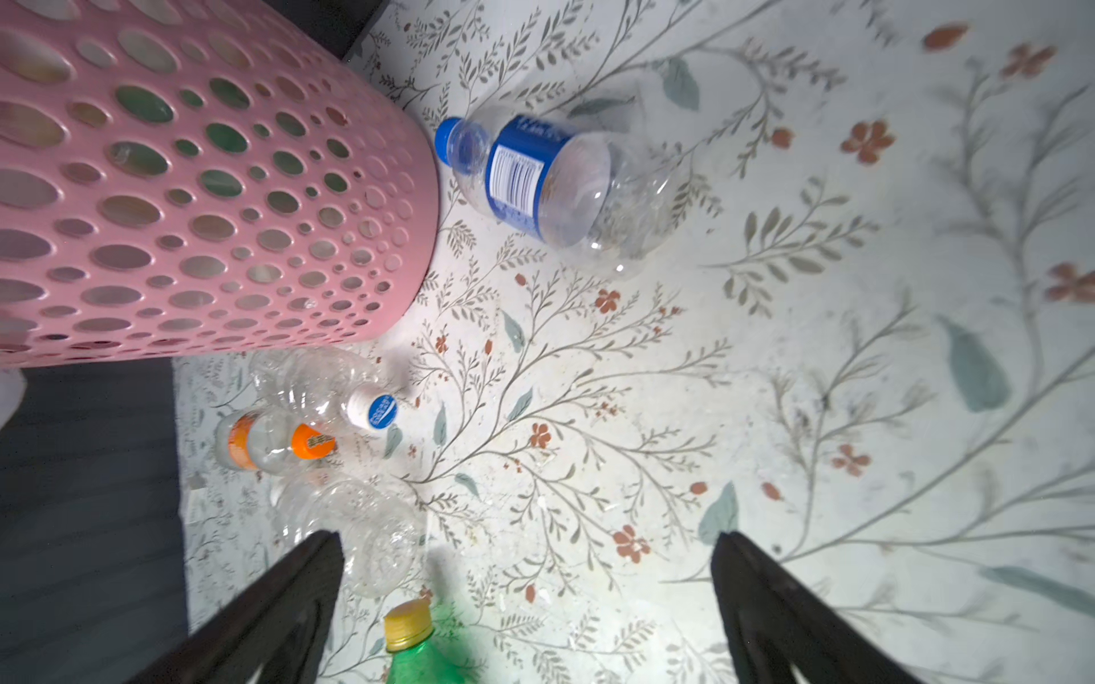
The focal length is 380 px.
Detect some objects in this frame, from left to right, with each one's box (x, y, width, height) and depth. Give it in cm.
- pink plastic basket: [0, 0, 439, 366], 16.6 cm
- bottle with orange label: [214, 406, 122, 69], 34.7 cm
- clear plastic bottle: [251, 347, 147, 90], 29.0 cm
- clear plastic bottle: [275, 468, 147, 129], 27.4 cm
- green plastic bottle: [384, 599, 82, 85], 25.0 cm
- clear plastic bottle: [435, 105, 239, 174], 16.9 cm

